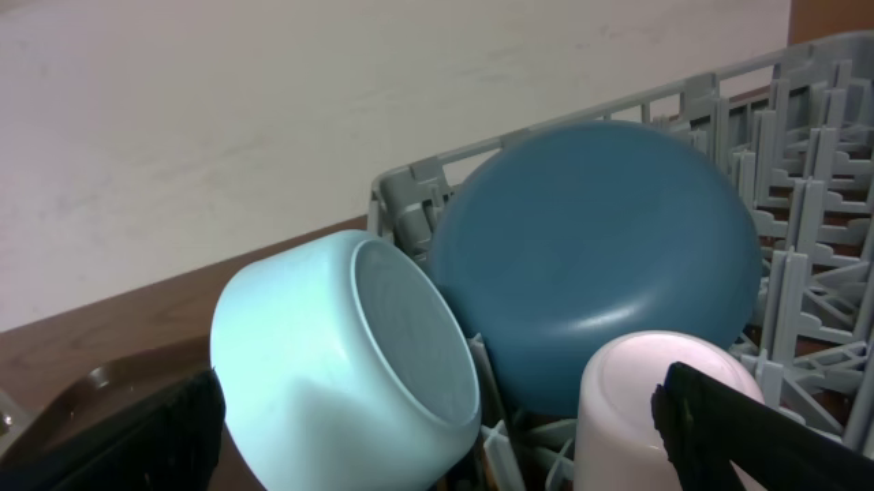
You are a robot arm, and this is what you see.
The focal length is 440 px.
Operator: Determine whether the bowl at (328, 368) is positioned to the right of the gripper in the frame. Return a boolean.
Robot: false
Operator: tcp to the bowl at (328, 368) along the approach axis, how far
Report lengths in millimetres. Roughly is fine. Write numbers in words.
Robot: thirty-three millimetres
